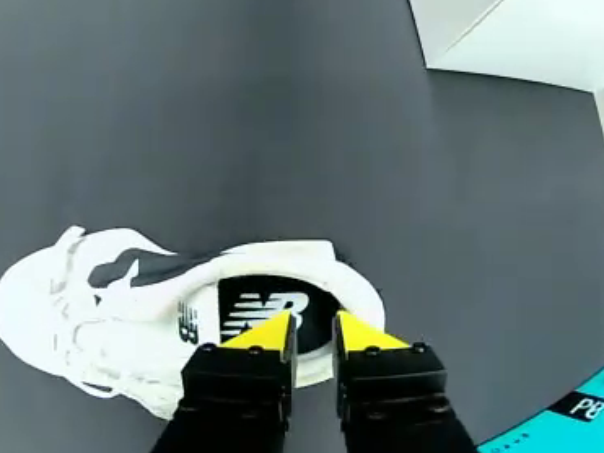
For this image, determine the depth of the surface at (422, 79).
roughly 0.287 meters
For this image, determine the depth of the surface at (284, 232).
roughly 0.264 meters
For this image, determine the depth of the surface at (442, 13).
roughly 0.239 meters
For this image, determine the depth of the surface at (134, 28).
roughly 0.249 meters
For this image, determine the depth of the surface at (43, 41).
roughly 0.233 meters
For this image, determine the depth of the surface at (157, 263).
roughly 0.192 meters
